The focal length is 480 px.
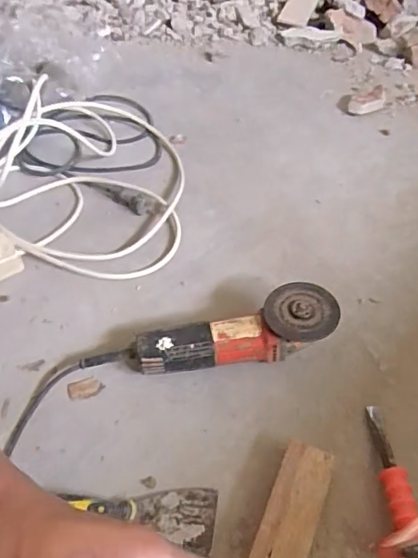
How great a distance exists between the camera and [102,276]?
2.569 feet

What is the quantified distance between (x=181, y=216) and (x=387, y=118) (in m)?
0.568

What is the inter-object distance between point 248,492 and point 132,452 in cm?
15.5

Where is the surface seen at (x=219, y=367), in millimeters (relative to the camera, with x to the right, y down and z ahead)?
(17, 126, 658)

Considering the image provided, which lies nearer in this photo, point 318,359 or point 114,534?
point 114,534

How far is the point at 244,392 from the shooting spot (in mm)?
637

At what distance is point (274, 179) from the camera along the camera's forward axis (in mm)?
960

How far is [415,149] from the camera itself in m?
1.012

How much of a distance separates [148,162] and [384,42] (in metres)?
0.782

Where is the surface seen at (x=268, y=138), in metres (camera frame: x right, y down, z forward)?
(0.133, -0.283, 1.049)

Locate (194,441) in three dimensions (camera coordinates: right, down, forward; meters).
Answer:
(-0.016, 0.209, 0.600)

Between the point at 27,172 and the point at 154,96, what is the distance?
0.335m

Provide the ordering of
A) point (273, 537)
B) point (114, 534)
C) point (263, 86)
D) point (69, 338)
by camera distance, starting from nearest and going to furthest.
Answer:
point (114, 534)
point (273, 537)
point (69, 338)
point (263, 86)

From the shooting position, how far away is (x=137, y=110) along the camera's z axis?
109.6 centimetres

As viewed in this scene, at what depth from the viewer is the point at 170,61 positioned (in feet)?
4.151

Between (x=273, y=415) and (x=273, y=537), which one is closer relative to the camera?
(x=273, y=537)

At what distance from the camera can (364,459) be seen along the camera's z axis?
564 mm

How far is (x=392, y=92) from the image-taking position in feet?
3.958

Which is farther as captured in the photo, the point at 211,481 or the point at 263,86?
the point at 263,86

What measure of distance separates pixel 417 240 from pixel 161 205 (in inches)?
17.98

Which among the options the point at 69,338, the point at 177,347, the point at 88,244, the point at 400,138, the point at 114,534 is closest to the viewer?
the point at 114,534

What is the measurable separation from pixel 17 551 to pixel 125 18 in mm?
1360

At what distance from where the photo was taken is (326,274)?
786mm
